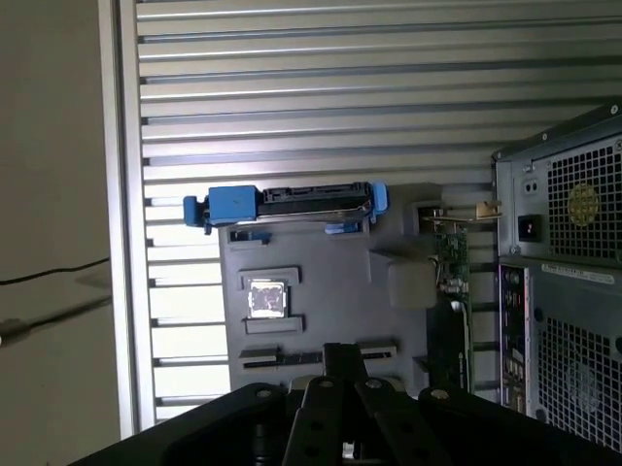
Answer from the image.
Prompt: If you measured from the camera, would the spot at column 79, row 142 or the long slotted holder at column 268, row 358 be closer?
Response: The long slotted holder at column 268, row 358.

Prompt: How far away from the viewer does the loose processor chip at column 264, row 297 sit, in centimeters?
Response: Roughly 35.8 centimeters.

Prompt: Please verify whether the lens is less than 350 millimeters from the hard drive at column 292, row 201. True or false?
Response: True.

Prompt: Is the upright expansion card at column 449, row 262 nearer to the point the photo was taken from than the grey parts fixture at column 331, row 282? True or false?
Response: True.

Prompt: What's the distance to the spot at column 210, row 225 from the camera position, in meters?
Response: Roughly 0.240 meters.

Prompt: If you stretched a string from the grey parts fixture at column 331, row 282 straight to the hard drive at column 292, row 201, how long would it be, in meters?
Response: Roughly 0.163 meters.

